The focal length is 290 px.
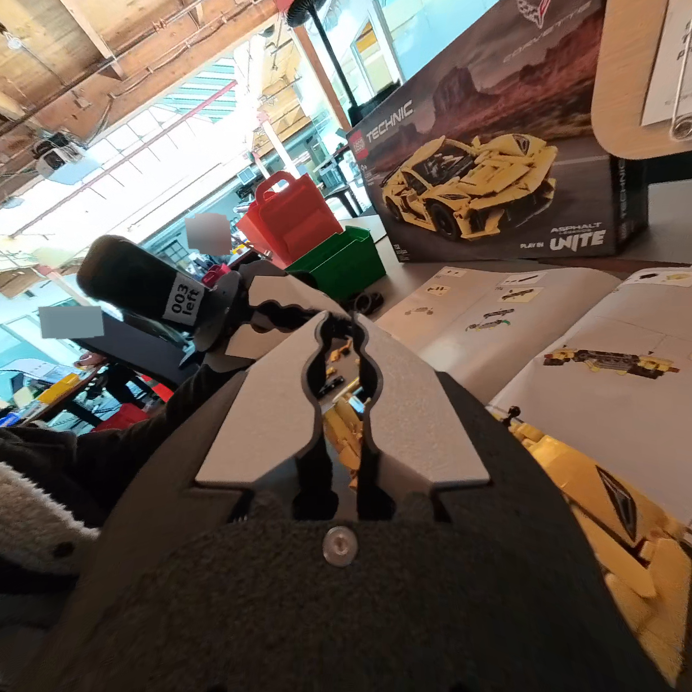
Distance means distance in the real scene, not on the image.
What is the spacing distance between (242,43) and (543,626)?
6079 mm

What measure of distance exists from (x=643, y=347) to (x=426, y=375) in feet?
0.755

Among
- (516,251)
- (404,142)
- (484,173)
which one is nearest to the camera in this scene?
(484,173)

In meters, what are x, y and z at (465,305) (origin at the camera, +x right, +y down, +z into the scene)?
(0.162, -0.055, 0.393)

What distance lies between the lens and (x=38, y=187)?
13.505 ft

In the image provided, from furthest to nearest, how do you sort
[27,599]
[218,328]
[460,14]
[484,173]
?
[460,14], [484,173], [27,599], [218,328]

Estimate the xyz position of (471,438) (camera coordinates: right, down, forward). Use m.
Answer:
(0.032, 0.023, 0.073)

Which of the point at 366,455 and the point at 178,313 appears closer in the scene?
the point at 366,455

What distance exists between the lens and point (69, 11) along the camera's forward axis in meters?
2.671

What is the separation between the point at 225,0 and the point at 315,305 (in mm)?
5986

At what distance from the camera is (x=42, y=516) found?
263 mm

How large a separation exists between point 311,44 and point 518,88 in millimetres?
5798

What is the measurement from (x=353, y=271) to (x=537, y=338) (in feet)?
1.346

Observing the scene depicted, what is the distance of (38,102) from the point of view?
3.583 meters

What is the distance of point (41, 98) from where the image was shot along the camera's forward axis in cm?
356.7

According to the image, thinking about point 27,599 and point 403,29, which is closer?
point 27,599

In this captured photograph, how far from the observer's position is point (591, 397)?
0.214 meters

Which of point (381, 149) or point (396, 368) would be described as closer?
point (396, 368)

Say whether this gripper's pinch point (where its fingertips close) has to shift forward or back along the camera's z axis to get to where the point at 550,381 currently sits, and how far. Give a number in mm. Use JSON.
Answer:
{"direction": "forward", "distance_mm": 84}

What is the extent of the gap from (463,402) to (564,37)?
35.2 centimetres

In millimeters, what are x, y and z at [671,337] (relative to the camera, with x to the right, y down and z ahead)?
(236, -6, 211)

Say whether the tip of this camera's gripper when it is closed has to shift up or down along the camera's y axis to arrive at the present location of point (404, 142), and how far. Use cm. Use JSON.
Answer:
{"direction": "up", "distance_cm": 28.7}

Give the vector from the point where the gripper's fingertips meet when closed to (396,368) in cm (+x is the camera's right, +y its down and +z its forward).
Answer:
(1.8, 2.3, -5.5)

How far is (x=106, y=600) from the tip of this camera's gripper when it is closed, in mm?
125

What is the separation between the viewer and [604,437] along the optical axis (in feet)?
0.636

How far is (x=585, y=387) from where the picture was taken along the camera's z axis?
22.1 cm

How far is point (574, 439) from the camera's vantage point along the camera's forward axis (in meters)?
0.201
